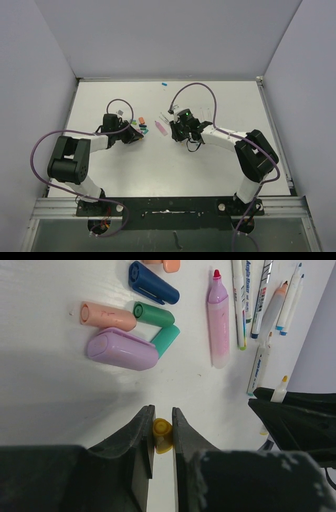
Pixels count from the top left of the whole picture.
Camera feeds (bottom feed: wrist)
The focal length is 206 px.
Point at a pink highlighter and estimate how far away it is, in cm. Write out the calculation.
Location: (219, 328)
Edge pixels: (207, 319), (228, 318)
Span in the image = sqrt((228 - 207)**2 + (319 - 318)**2) = 21 px
Actual span ~ 2.2 cm
Distance = focal length * actual span / span in the image = 206 * 2.2 / 21 = 21.6 cm
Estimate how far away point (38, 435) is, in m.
0.116
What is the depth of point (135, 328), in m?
0.140
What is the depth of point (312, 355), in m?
0.682
